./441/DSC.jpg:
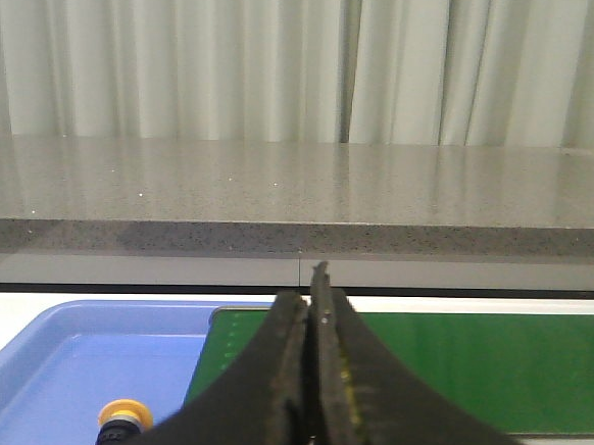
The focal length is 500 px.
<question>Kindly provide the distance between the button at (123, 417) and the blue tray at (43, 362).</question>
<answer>Close to 16 cm.</answer>
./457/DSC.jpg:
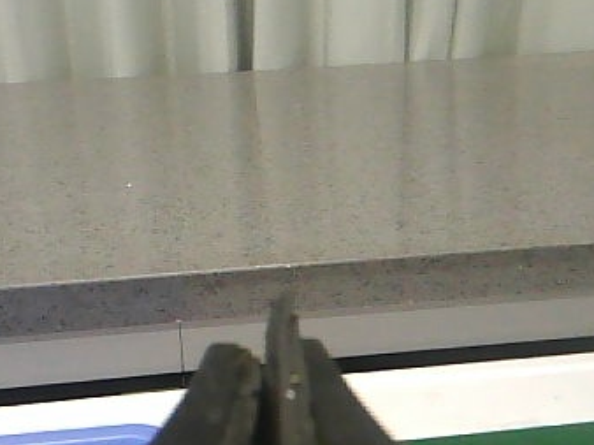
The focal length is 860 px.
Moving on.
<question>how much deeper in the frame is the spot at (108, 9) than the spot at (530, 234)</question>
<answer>43 cm more distance.</answer>
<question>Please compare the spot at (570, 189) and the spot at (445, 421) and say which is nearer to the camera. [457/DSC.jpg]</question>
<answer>Should be the spot at (445, 421).</answer>
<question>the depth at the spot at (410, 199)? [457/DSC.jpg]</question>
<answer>About 71 cm from the camera.</answer>
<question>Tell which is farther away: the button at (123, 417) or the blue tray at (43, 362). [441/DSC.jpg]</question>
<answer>The blue tray, it's more distant.</answer>
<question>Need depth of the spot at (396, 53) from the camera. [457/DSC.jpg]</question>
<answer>Close to 113 cm.</answer>
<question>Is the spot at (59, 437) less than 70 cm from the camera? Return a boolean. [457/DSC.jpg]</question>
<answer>True</answer>
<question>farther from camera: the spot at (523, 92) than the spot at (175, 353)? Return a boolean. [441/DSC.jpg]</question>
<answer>True</answer>
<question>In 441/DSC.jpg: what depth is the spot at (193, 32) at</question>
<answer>107 cm or so.</answer>
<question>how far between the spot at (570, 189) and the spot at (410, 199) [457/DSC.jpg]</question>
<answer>Estimated: 13 cm.</answer>
